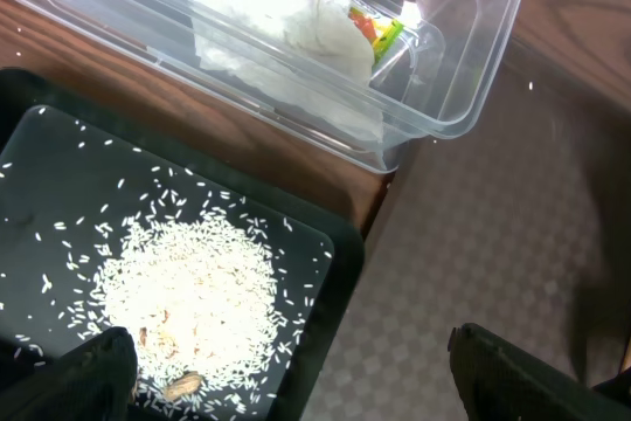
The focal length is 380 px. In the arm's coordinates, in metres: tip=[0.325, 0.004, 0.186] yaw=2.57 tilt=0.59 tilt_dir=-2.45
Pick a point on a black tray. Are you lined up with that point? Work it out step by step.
Black tray: pixel (19, 109)
Where the gripper would land: (237, 283)
Gap right in the image ≈ -0.155 m
Gap up in the image ≈ 0.120 m
Image right, in the arm's axes = (cos(yaw), sin(yaw)) = (cos(2.57), sin(2.57)) = (-0.841, 0.541)
Image up, in the arm's axes = (-sin(yaw), cos(yaw)) = (-0.541, -0.841)
Move = gap right × image right + gap up × image up = -0.155 × (-0.841, 0.541) + 0.120 × (-0.541, -0.841) = (0.065, -0.185) m
Target = tip + move = (0.325, 0.004) + (0.065, -0.185) = (0.390, -0.181) m
Length of the move = √(0.065² + (-0.185)²) = 0.196 m
Lined up (within 0.02 m)? 0.196 ≥ 0.02, so no
